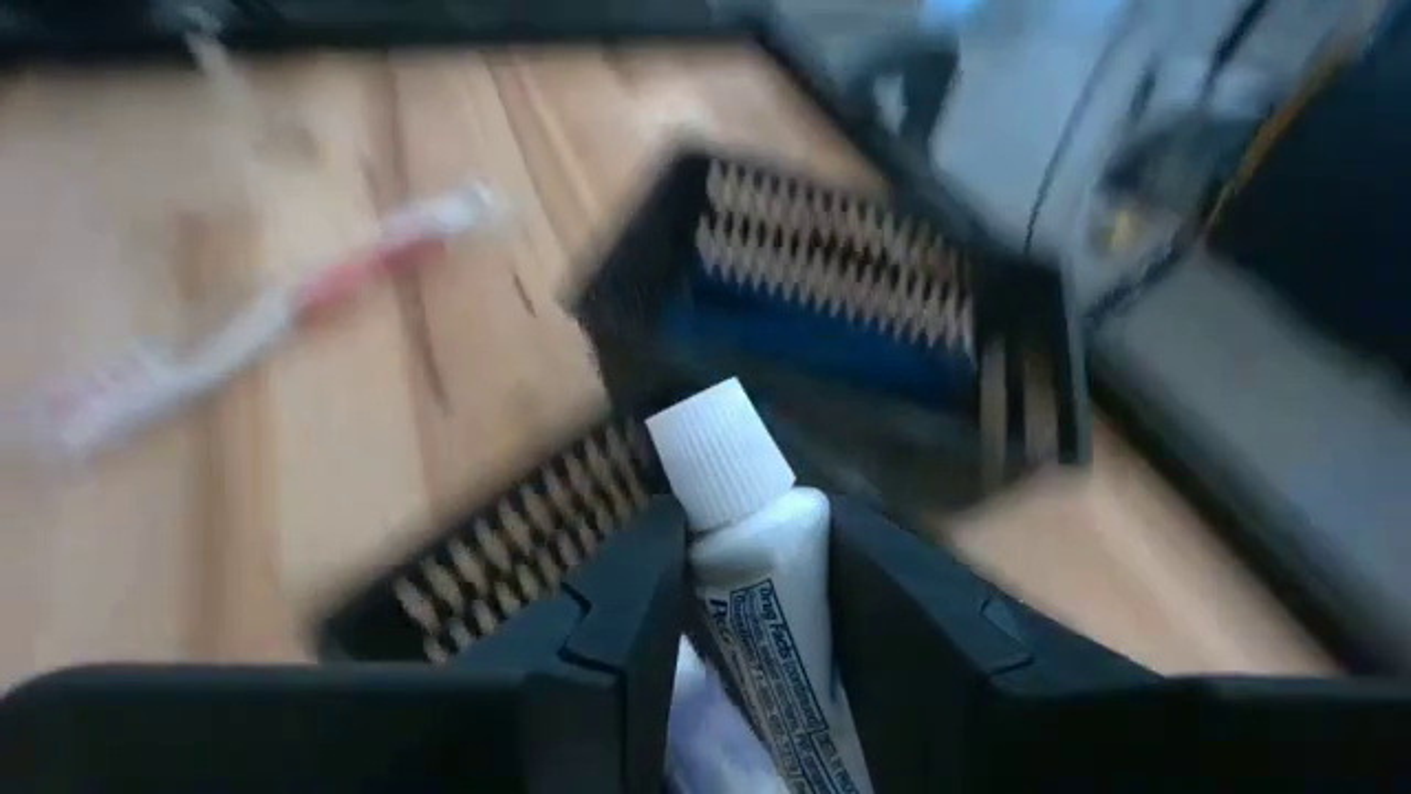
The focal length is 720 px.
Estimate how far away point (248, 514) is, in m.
0.203
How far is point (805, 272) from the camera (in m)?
0.290
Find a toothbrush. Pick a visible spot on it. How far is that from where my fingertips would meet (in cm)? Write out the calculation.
Where the fingertips would meet: at (768, 523), depth ≈ 10.9 cm
Toothbrush: at (135, 389), depth ≈ 20.9 cm
Ahead = object depth - fingertip depth = 20.9 - 10.9 = 10.0 cm
Right of the fingertips ≈ -17.6 cm
Down from the fingertips ≈ -2.2 cm
Straight-line distance = √(ahead² + right² + down²) = √(10.0² + (-17.6)² + (-2.2)²) = 20.4 cm
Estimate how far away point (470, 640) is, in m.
0.163
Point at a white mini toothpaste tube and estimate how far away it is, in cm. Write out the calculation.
Location: (757, 517)
Edge pixels: (709, 612), (827, 577)
Span in pixels = √((827 - 709)² + (612 - 577)²) = 123 px
Physical span ≈ 1.6 cm
Depth = focal length · physical span / span in pixels = 720 · 1.6 / 123 = 9.4 cm
